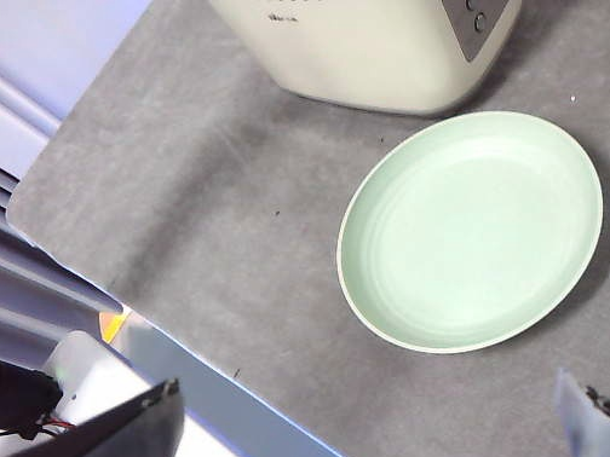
I'm about to grab the plate. How wide is it?

about 0.198 meters

How much is the distance from the toaster @ <416, 57> to the plate @ <470, 230>?

about 0.135 meters

What depth would a depth sensor at the camera report for the toaster?

about 0.408 meters

